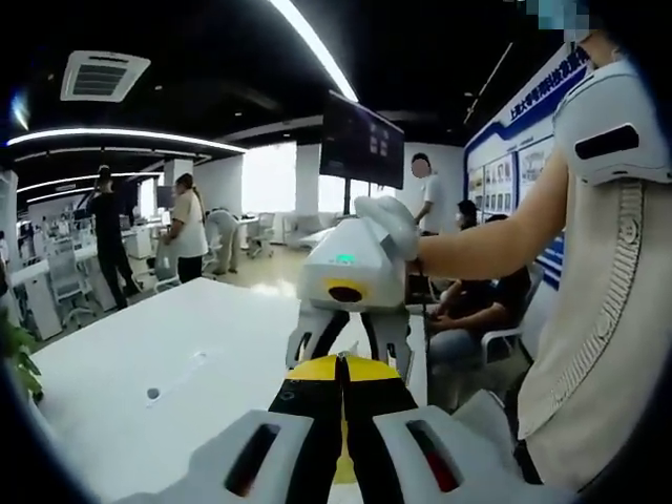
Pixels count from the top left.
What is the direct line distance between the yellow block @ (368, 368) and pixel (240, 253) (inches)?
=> It comes to 205.8in.
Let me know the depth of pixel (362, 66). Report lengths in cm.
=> Estimated at 200.2cm.
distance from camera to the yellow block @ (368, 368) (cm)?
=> Somewhere near 8.7cm.
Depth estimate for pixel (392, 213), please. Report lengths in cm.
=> 14.5cm from the camera.
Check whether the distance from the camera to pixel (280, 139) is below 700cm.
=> Yes
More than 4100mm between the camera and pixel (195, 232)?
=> No
